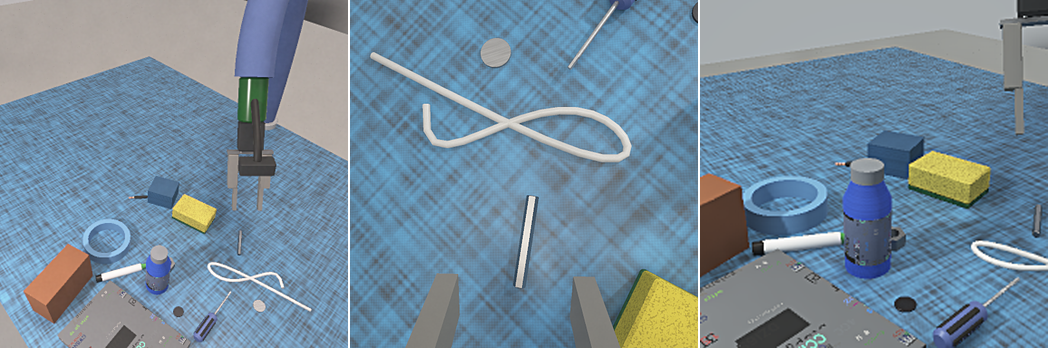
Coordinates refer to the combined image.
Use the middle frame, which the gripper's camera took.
- Looking at this photo, is the coin located at (495, 53) farther from the camera than the point at (670, 339)? True or false?
- true
- Checking: how far is the point at (380, 340) from my camera right now? No need to be exact. Answer in a sentence.
- That's 9in.
- camera to the screwdriver located at (615, 5) distance pls
No need to be exact. Tell me briefly.
- Approximately 9in.
- camera to the point at (592, 233) distance pls
No need to be exact. Tell me briefly.
- Approximately 9in.
- How far into the scene is the point at (475, 32), counting from the camera? No need to be exact. Tell me briefly.
- Around 10in.
